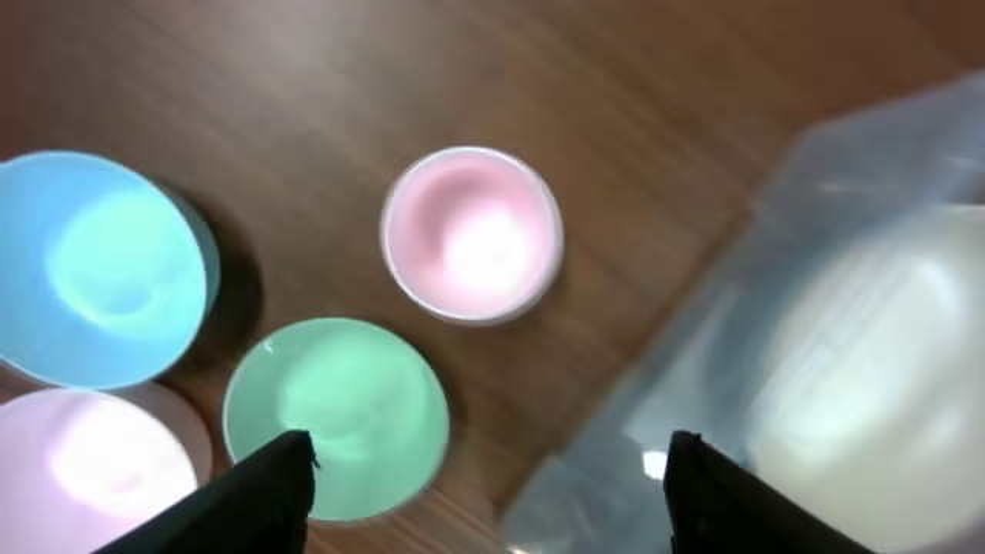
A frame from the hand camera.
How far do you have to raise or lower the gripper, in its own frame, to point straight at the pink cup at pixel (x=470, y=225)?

down 3.1 cm

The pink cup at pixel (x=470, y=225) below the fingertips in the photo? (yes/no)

no

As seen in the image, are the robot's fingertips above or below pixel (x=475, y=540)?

above

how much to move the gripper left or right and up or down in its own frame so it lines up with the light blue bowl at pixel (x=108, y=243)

left 21.8 cm and down 3.3 cm

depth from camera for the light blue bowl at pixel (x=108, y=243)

27.9 cm

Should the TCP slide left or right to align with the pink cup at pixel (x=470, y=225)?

left

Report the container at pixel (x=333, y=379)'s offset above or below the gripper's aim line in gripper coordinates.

down 11.9 cm

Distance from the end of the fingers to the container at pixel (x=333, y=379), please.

23.5 cm

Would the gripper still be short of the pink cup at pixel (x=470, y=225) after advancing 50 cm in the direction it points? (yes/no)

no

